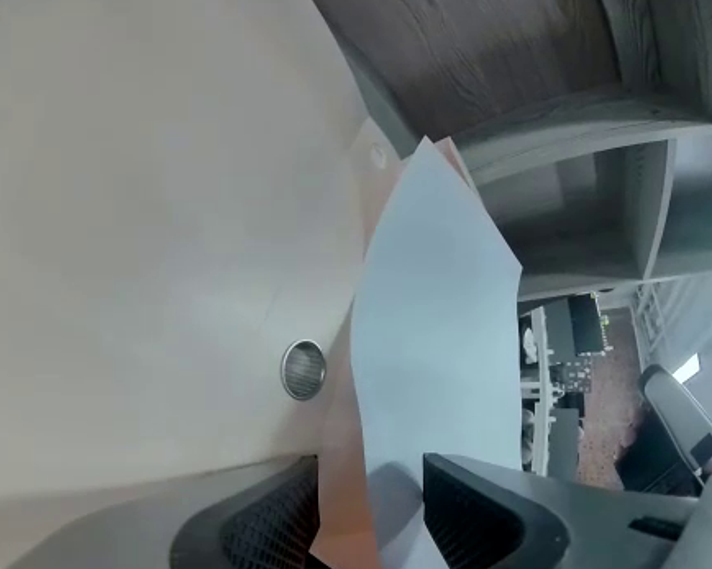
Query: Point x=374, y=202 is how far from the camera? [centimeters] Just the number.
Result: 19.3
Query: Point x=597, y=333 is how far from the camera? [centimeters] Just the number.
Result: 161.6
Query: Point x=312, y=158 is how far from the camera? [centimeters] Just the number.
Result: 14.5
Query: Point x=324, y=453 is how far from the camera? [centimeters] Just the number.
Result: 10.4
Query: Point x=548, y=199 is how far from the camera? [centimeters] Just the number.
Result: 35.7
